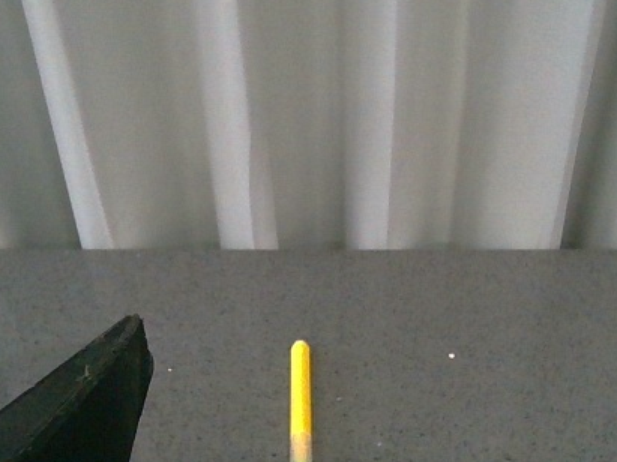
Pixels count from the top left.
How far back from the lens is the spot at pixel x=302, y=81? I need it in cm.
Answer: 60.8 cm
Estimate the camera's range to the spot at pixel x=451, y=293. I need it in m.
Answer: 0.579 m
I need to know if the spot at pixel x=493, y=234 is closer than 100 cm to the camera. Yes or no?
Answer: yes
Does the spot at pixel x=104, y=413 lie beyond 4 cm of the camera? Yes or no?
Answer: yes
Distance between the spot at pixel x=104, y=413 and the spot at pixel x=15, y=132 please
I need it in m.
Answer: 0.655 m
